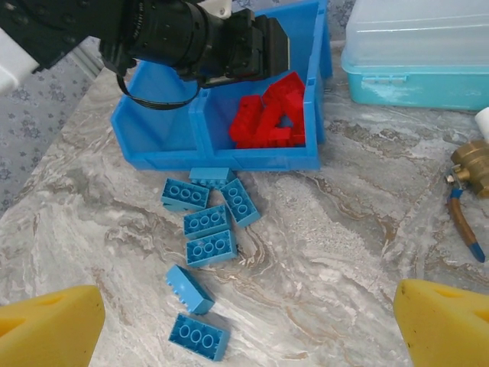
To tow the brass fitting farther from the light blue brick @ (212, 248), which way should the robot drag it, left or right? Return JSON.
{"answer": "right"}
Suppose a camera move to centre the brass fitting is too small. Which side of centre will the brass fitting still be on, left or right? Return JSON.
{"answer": "right"}
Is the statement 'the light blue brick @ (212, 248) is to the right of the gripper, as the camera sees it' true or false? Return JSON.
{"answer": "false"}
